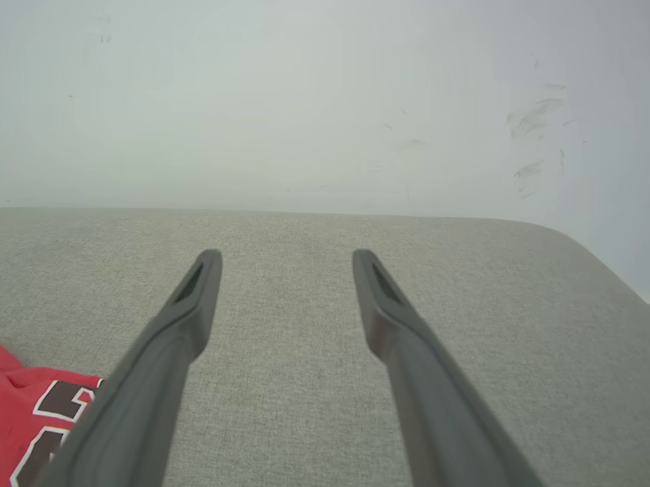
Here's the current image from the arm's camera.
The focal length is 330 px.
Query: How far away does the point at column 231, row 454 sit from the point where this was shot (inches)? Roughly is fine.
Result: It's about 8 inches away.
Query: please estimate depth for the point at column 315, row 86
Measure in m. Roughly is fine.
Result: Close to 0.56 metres.
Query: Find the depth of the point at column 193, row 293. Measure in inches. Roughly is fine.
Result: The depth is 3 inches.
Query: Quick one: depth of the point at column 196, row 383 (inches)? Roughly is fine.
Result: The camera is 10 inches from the point at column 196, row 383.
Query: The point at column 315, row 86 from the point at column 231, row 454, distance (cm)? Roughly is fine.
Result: Straight line: 54 centimetres.
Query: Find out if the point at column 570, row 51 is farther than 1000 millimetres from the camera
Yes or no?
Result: no
